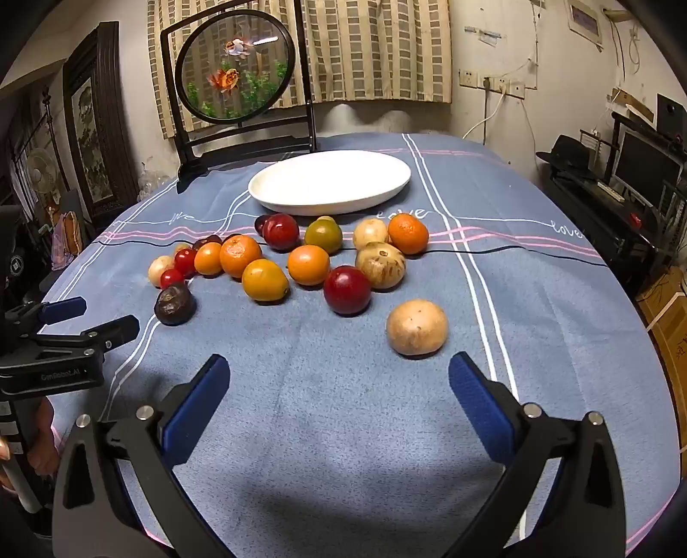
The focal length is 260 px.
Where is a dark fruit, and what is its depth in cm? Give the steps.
Location: (347, 285)
Endpoints: (329, 273), (364, 308)
Span in the image = sqrt((364 - 329)**2 + (308 - 273)**2) = 49 px
Actual span ~ 3.9 cm
Depth = focal length * actual span / span in the image = 260 * 3.9 / 49 = 20.7 cm
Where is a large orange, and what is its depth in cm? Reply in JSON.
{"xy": [239, 250], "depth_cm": 24.8}
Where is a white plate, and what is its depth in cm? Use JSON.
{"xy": [323, 183], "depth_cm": 42.5}
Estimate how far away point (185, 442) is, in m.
0.06
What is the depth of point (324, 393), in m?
0.16
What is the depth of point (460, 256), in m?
0.25
